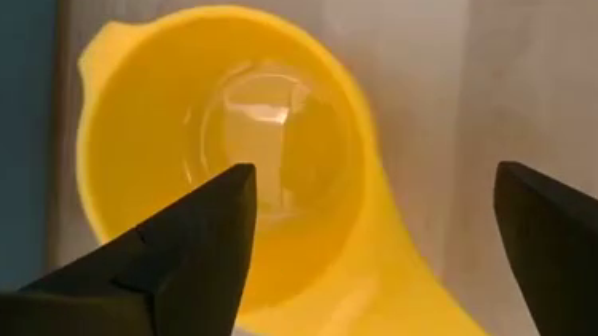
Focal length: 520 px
If things can only be pushed rightward in the camera's view, which of the handle at (x=412, y=320) or the yellow measuring cup at (x=222, y=152) should be pushed to widen the gap between them?

the handle

Suppose the handle at (x=412, y=320) is dragged straight away from the yellow measuring cup at (x=222, y=152). Which way does it move in the camera's view, right or left?

right

Which of the yellow measuring cup at (x=222, y=152) or the handle at (x=412, y=320) has the larger y coordinate if y increases downward in the image?

the handle

